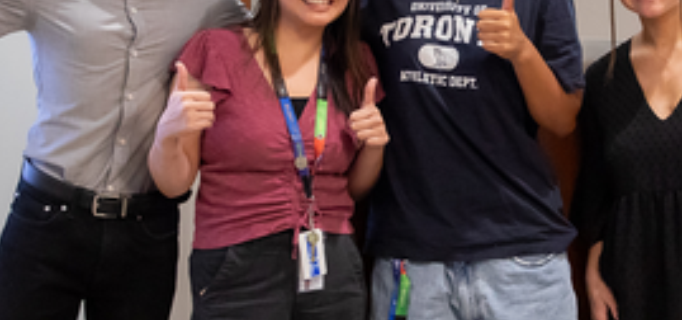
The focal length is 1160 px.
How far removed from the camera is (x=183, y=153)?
85.6 inches

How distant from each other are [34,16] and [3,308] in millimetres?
592

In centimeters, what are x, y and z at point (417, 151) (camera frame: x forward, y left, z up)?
(219, -14, 2)

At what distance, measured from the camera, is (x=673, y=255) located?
2204 millimetres

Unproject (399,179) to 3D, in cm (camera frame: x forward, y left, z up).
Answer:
(223, -11, -4)

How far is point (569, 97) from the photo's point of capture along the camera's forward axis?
2.18 metres

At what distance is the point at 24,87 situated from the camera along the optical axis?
318 cm

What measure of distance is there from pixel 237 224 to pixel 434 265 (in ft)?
1.23

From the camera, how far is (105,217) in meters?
2.40

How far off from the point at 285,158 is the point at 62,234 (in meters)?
0.55

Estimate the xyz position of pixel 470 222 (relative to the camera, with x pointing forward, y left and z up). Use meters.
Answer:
(2.15, -0.24, -0.12)

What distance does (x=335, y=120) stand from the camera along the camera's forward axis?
217 centimetres

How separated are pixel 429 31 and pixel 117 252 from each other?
78cm

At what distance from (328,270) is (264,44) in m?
0.44

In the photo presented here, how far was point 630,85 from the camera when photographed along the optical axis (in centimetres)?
226

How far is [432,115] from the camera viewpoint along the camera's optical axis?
7.15 ft

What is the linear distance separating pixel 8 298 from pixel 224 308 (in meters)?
0.56

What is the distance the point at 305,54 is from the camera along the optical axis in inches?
87.4
